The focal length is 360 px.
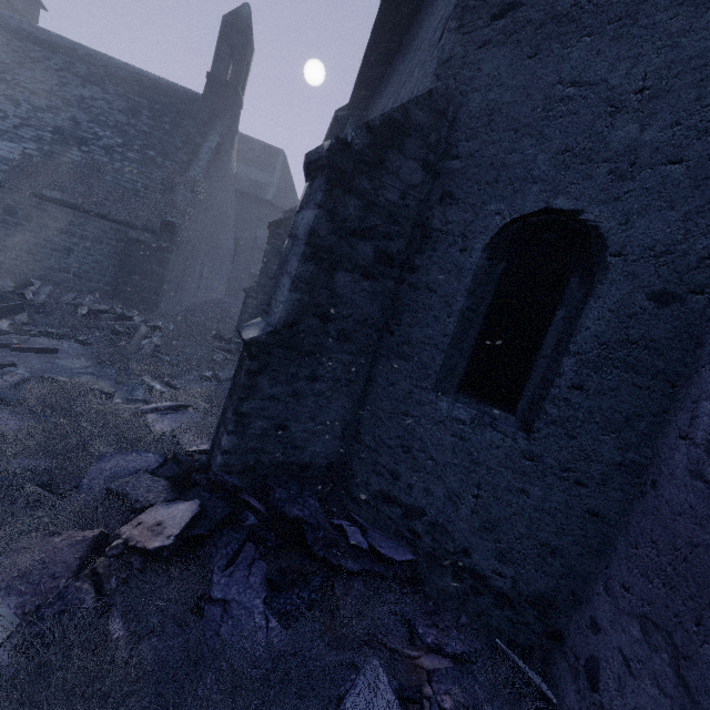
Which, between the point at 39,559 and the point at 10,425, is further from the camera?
the point at 10,425

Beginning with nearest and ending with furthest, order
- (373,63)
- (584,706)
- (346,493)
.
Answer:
(584,706) → (346,493) → (373,63)

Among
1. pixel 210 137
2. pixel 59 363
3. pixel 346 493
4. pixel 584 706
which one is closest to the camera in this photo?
pixel 584 706

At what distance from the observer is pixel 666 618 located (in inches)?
79.4

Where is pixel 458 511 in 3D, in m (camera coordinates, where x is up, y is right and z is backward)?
(-1.51, 1.00, -3.41)

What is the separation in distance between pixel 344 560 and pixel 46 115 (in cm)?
1642

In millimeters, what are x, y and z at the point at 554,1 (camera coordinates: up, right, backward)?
(3140, 1769, -3154)

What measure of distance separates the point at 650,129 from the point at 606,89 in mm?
522

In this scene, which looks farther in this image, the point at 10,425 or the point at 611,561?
the point at 10,425

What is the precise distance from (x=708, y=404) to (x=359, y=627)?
297cm

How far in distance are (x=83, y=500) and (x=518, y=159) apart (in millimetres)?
5057

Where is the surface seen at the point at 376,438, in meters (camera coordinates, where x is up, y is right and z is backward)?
(-0.94, 0.24, -4.00)

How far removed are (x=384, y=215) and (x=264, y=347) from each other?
176 cm

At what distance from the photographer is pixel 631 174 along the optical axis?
108 inches

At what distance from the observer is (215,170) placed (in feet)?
47.5

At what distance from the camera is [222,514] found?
3078 millimetres

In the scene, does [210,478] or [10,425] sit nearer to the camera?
[210,478]

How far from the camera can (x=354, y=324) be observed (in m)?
3.75

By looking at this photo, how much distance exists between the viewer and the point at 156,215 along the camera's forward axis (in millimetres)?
10938

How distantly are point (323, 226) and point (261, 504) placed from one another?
276cm

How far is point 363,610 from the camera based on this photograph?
9.77ft

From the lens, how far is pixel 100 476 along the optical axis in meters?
3.57

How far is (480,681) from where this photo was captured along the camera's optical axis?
290 centimetres
